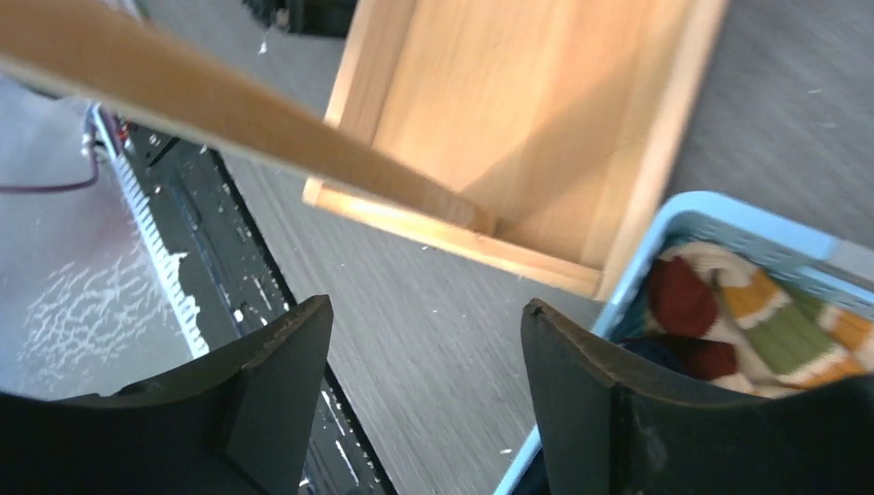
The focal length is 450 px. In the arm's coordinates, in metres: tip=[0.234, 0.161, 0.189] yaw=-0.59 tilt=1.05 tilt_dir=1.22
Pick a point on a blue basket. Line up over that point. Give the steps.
Blue basket: at (811, 260)
Going straight down, the gripper lands at: (524, 309)
Error right in the picture ~ 0.139 m
Error up in the picture ~ 0.019 m
Picture right, in the arm's axes = (cos(yaw), sin(yaw)) = (cos(-0.59), sin(-0.59)) = (0.831, -0.556)
Picture up, in the arm's axes = (-sin(yaw), cos(yaw)) = (0.556, 0.831)
Move = error right * picture right + error up * picture up = 0.139 * (0.831, -0.556) + 0.019 * (0.556, 0.831) = (0.126, -0.061) m
Target = tip + move = (0.234, 0.161) + (0.126, -0.061) = (0.360, 0.100) m
Distance to move = sqrt(0.126**2 + (-0.061)**2) = 0.140 m
Lined up already (within 0.02 m)? 0.140 >= 0.02, so no
